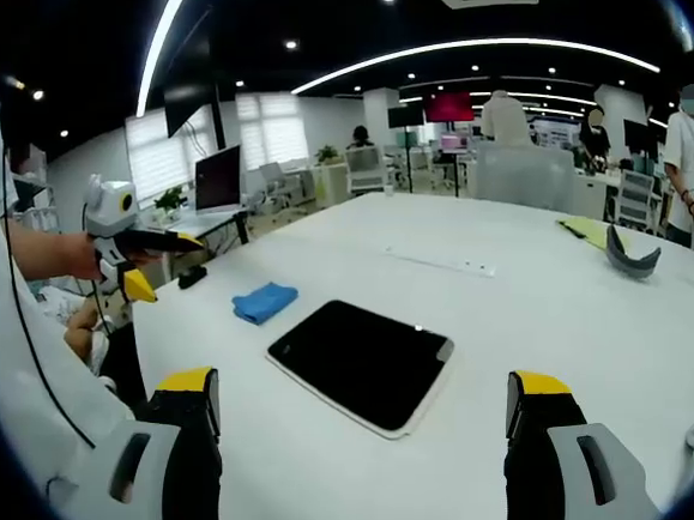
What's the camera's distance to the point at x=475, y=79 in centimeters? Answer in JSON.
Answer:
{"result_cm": 403.3}
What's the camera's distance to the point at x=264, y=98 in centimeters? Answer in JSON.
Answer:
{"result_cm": 407.5}
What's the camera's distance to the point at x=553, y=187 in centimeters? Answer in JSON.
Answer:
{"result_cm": 73.3}
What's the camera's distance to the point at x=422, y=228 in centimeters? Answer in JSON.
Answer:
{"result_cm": 71.6}
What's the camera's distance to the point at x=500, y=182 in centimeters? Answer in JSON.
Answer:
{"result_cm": 88.5}
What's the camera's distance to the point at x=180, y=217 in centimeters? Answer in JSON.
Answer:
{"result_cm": 183.4}
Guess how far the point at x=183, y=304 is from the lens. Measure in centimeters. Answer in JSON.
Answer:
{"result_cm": 50.9}
